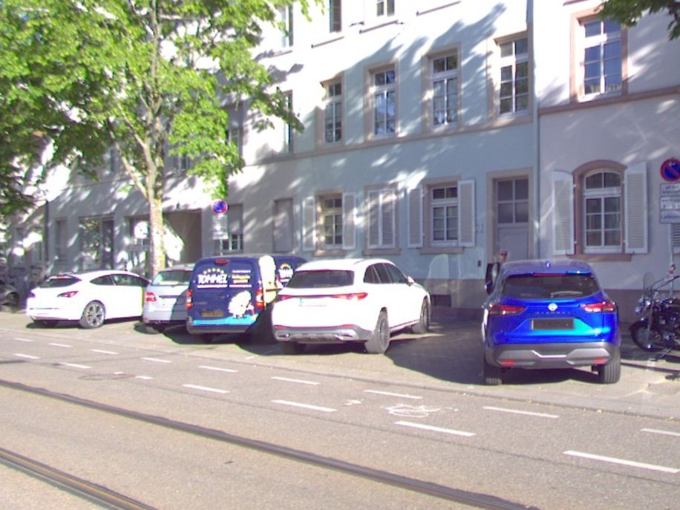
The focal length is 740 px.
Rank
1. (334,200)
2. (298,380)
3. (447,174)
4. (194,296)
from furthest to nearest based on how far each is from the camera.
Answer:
(334,200) → (447,174) → (194,296) → (298,380)

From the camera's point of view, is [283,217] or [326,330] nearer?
[326,330]

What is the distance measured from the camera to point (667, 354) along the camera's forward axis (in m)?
10.9

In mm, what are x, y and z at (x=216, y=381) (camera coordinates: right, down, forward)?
(-1836, 1882, 11764)

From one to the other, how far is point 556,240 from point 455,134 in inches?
159

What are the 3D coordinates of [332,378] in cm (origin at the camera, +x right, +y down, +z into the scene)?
(-9, 189, 1178)

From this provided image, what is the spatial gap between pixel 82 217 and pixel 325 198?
16074 millimetres

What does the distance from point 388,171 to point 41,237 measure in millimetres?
23014

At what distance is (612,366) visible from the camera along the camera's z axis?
28.5ft

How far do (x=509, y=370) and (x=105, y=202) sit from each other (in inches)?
1037

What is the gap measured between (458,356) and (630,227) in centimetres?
472

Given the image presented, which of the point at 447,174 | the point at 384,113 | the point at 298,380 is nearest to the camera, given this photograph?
the point at 298,380

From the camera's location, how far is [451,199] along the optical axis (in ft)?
61.0

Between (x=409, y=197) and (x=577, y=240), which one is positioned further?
(x=409, y=197)

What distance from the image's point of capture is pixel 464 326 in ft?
58.7

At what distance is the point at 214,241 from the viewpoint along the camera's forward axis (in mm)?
21915

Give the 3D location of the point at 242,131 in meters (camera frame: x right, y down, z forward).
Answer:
(-3.10, -3.94, 25.09)

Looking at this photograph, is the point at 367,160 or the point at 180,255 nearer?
the point at 367,160

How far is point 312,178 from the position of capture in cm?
2242

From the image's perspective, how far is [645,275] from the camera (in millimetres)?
14405

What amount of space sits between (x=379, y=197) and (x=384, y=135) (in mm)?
1692

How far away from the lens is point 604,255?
15294mm

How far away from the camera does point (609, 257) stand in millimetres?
15195
